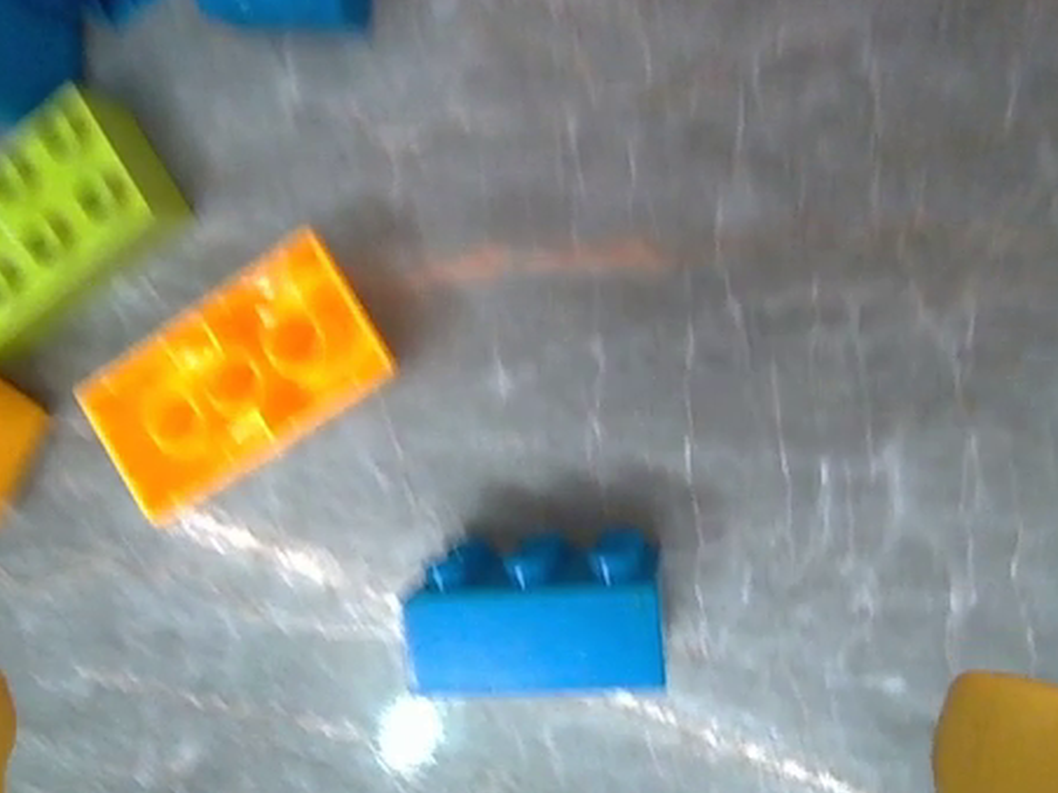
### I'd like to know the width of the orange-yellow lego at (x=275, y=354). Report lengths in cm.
The width across the orange-yellow lego at (x=275, y=354) works out to 3.4cm.

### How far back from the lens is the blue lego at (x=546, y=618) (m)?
The estimated depth of the blue lego at (x=546, y=618) from the camera is 0.165m.

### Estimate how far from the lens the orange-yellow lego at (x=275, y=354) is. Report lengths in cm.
The orange-yellow lego at (x=275, y=354) has a depth from the camera of 18.5cm.

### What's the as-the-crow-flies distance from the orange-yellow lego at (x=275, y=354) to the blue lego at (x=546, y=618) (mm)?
The orange-yellow lego at (x=275, y=354) and the blue lego at (x=546, y=618) sit about 74mm from each other.

